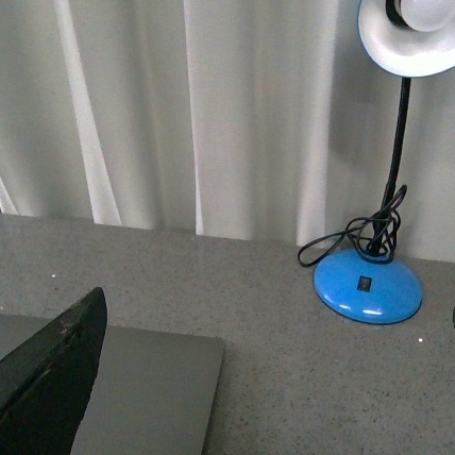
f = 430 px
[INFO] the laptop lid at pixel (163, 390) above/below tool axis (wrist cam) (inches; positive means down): 12
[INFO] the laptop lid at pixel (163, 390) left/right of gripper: left
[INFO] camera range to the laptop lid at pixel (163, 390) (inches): 17
